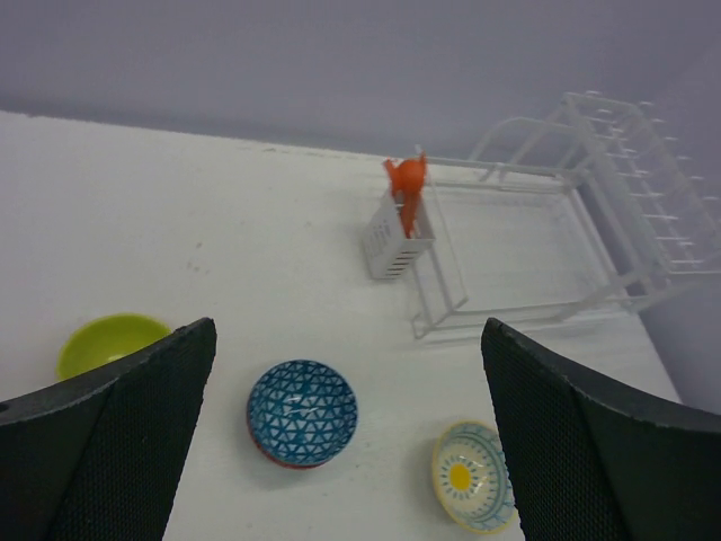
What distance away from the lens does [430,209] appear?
0.762m

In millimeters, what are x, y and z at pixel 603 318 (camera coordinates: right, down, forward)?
(421, 79, 779)

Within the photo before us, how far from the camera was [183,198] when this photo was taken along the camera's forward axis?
0.615 metres

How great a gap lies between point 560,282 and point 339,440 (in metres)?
0.524

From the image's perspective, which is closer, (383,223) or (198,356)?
(198,356)

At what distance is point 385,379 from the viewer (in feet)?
1.939

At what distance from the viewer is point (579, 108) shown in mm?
705

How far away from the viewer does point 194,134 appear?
0.676 metres

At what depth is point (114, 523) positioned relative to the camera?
9.4 centimetres

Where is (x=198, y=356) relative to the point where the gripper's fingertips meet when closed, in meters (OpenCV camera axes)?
(-0.045, 0.002, -0.010)

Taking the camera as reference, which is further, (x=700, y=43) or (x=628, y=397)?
(x=700, y=43)

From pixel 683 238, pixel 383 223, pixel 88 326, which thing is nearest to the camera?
pixel 88 326

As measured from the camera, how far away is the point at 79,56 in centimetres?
56.2

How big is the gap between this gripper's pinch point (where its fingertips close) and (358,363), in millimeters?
450

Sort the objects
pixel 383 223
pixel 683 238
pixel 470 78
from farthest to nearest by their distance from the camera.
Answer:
pixel 683 238
pixel 470 78
pixel 383 223

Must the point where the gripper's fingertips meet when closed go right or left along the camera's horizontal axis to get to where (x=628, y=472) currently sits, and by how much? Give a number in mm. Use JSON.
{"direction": "right", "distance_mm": 45}

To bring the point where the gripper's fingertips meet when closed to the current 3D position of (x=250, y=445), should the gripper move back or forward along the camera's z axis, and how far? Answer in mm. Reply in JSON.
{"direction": "forward", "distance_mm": 345}

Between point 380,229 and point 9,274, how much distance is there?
0.450 meters

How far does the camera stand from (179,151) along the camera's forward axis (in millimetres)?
651

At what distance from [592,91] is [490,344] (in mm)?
851

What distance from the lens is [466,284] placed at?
717mm

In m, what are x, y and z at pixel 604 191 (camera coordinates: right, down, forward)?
(0.530, -0.186, 0.976)

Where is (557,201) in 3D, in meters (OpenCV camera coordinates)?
(0.394, -0.152, 0.911)

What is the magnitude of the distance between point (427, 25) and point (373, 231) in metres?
0.305

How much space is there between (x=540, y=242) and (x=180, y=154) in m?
0.641

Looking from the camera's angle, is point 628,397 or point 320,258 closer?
point 628,397

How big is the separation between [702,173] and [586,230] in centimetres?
21.3
